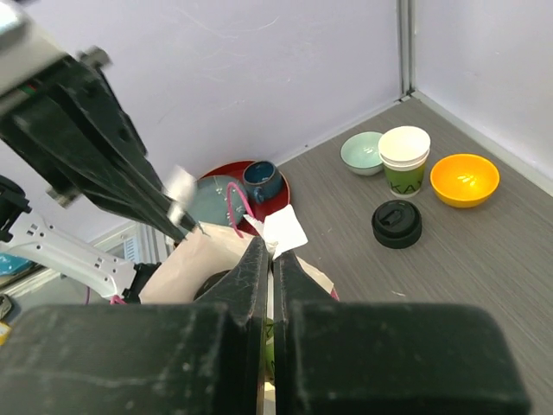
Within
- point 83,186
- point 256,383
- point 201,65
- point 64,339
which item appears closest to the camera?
point 64,339

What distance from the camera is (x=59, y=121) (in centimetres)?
19.3

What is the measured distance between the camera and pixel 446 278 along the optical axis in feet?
1.852

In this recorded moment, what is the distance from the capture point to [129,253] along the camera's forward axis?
2.722ft

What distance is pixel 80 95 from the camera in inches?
7.75

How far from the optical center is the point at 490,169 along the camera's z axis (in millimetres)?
602

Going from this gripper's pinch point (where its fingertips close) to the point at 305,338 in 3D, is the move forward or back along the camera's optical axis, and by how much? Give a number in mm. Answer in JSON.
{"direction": "back", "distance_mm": 113}

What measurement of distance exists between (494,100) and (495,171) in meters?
0.171

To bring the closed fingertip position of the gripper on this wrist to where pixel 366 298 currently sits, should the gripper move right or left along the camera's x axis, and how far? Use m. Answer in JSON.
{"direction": "right", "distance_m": 0.158}

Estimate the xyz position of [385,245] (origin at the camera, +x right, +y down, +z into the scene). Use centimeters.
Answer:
(20.2, 7.3, 63.4)

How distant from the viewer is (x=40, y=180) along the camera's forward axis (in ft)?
2.404

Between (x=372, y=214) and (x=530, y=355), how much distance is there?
13.07 inches

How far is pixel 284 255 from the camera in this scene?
0.390 feet

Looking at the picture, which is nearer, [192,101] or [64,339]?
[64,339]

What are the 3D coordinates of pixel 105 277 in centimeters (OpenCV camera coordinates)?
(-27.7, 11.4, 54.1)

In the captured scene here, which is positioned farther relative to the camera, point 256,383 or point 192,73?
point 192,73

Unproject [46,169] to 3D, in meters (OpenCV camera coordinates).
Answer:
(-0.152, -0.025, 0.220)

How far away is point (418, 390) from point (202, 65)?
0.753 meters

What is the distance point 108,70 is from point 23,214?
0.326 meters

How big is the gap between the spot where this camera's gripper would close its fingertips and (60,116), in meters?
0.148

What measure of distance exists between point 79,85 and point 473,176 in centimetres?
64.5

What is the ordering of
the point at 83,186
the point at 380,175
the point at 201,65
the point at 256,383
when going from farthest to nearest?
the point at 380,175
the point at 201,65
the point at 83,186
the point at 256,383

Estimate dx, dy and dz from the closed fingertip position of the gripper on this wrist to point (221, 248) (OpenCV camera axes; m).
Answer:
(-0.073, 0.038, 0.310)

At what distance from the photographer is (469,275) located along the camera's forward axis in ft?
1.825

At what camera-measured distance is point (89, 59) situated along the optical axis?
0.212 m

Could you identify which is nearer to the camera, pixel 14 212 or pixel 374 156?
pixel 14 212

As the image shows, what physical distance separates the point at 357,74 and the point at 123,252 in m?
0.732
